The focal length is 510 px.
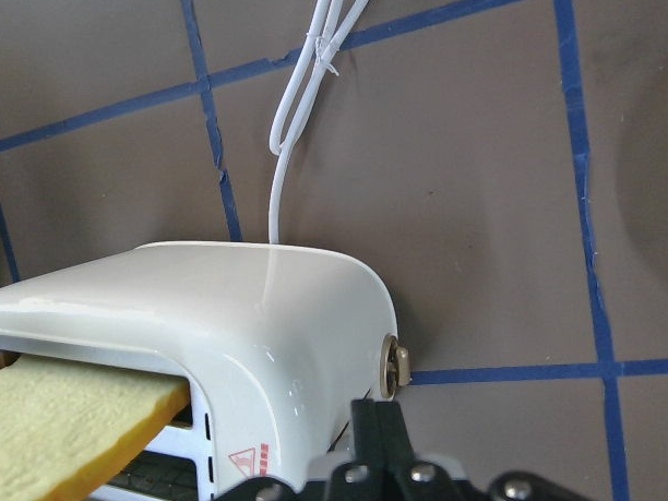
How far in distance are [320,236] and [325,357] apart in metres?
0.14

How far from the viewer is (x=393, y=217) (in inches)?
13.70

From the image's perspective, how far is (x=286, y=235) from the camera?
0.38 m

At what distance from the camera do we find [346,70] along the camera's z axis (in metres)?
0.34

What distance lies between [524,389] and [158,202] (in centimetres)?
30.6

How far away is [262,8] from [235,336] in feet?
0.80

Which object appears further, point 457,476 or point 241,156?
point 241,156

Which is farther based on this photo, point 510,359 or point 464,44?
point 510,359

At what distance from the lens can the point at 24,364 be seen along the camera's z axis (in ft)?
0.89

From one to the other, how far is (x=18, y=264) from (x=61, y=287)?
9.77 inches

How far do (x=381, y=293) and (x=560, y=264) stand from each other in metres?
0.11

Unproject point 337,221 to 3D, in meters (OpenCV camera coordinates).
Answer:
(0.003, -0.021, 0.361)

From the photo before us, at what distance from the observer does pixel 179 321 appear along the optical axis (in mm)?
230

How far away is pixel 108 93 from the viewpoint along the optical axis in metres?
0.41

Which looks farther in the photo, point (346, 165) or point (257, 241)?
point (257, 241)

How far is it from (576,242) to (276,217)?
199mm

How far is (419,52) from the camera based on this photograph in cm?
32.3

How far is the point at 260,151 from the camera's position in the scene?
1.221 ft

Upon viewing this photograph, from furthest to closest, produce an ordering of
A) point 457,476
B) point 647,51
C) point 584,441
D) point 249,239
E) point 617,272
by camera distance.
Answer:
point 249,239 → point 584,441 → point 617,272 → point 647,51 → point 457,476

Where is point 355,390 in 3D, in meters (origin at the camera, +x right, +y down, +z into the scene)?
(0.011, 0.074, 0.268)

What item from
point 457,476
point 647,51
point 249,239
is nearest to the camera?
point 457,476

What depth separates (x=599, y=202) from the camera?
0.30 metres

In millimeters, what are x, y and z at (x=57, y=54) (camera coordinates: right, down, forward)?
(-227, -161, 415)
